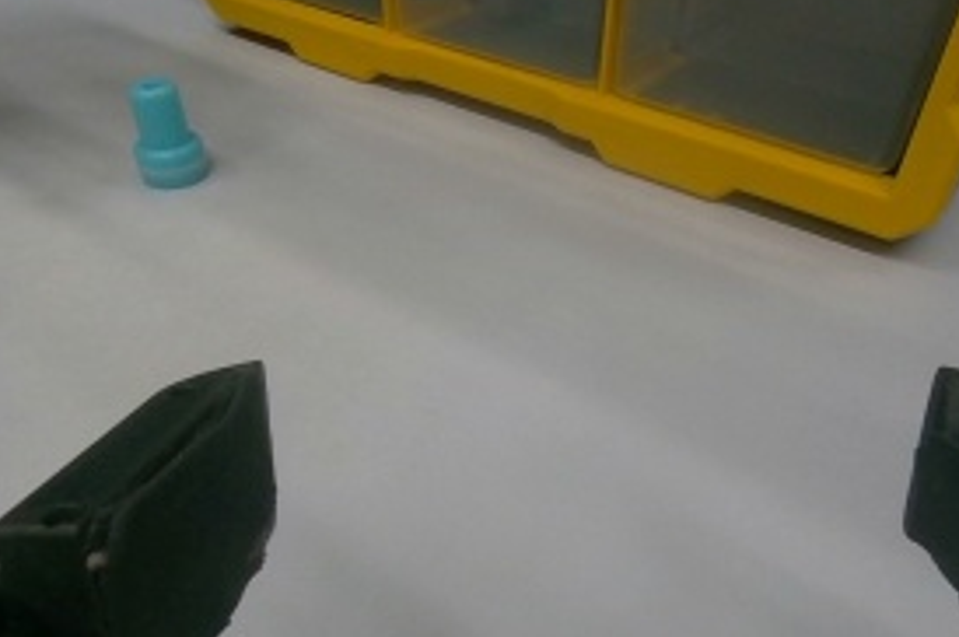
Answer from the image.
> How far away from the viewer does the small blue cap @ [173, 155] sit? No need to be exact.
29 cm
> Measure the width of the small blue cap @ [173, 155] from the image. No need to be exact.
2 cm
